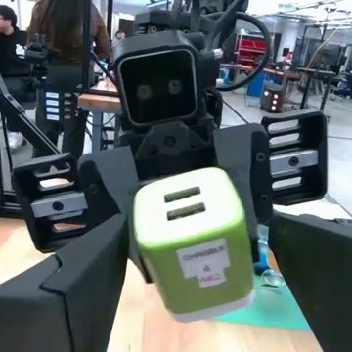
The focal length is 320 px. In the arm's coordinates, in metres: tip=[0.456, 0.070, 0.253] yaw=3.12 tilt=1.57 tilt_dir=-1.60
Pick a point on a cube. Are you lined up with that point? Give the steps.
Cube: at (190, 248)
Where the gripper would land if lowered straight down: (204, 228)
Offset right in the picture ≈ -0.006 m
Offset up in the picture ≈ -0.018 m
Picture right, in the arm's axes = (cos(yaw), sin(yaw)) = (cos(3.12), sin(3.12)) = (-1.000, 0.022)
Picture up, in the arm's axes = (-sin(yaw), cos(yaw)) = (-0.022, -1.000)
Move = offset right · picture right + offset up · picture up = -0.006 · (-1.000, 0.022) + (-0.018) · (-0.022, -1.000) = (0.006, 0.018) m
New position = tip + move = (0.456, 0.070) + (0.006, 0.018) = (0.462, 0.088) m
Distance to move = √(0.006² + 0.018²) = 0.019 m
Lined up (within 0.02 m)? 0.019 < 0.02, so yes
